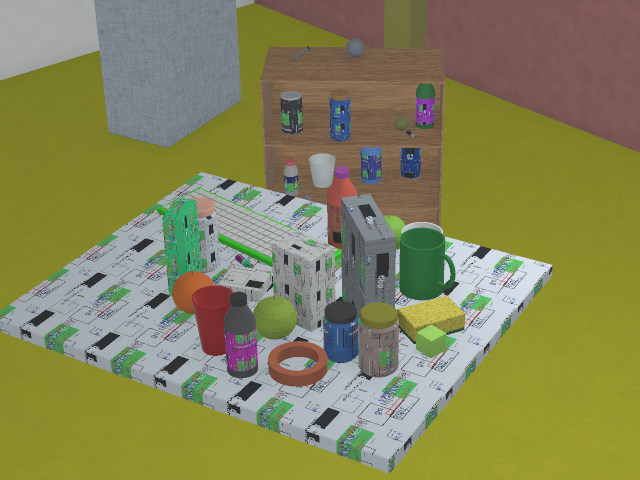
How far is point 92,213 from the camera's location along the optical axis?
4.450 m

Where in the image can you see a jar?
(340, 331)

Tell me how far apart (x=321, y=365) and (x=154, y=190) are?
2410mm

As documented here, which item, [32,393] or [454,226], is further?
[454,226]

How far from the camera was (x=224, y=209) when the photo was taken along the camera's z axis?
110.79 inches

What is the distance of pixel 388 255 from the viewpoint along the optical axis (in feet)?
7.541

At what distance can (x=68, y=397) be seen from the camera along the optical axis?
11.606 feet

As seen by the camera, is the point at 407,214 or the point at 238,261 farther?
the point at 407,214

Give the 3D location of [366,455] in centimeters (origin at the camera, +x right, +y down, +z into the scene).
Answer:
(7.7, 35.5, 212.0)

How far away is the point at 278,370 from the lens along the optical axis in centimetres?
227.7

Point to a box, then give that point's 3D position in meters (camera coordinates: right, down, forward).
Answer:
[366, 253], at (0.082, 0.024, 2.285)

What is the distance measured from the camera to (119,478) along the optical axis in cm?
324.0

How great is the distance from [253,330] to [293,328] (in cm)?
14.0

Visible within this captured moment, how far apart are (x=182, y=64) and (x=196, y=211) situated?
2402mm

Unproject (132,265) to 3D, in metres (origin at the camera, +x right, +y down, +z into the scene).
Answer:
(-0.385, 0.052, 2.646)

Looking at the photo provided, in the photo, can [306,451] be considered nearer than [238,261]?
No

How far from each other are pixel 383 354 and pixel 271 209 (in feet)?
2.217

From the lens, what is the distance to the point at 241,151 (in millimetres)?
4850

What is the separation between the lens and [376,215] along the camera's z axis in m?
2.351
